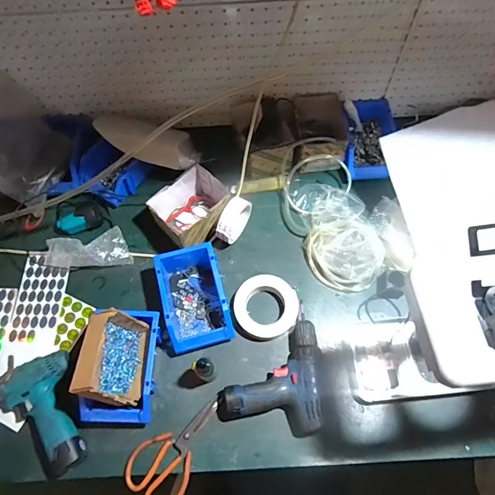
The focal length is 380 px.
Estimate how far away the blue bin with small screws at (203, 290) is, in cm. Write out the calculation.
Opposite edges: (178, 249), (204, 348)
Physical size ≈ 19.7 cm
Size in the image = √((204 − 178)² + (348 − 249)²) = 102 px
Distance = focal length × physical size ÷ size in the image = 380 × 19.7 ÷ 102 = 73.4 cm
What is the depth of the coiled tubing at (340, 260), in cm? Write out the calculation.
Opposite edges: (305, 253), (385, 253)
Physical size ≈ 16.7 cm
Size in the image = 385 − 305 = 80 px
Distance = focal length × physical size ÷ size in the image = 380 × 16.7 ÷ 80 = 79.3 cm
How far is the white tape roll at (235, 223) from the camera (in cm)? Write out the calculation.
Opposite edges: (245, 199), (223, 241)
Physical size ≈ 10.1 cm
Size in the image = √((245 − 223)² + (241 − 199)²) = 47 px
Distance = focal length × physical size ÷ size in the image = 380 × 10.1 ÷ 47 = 81.7 cm
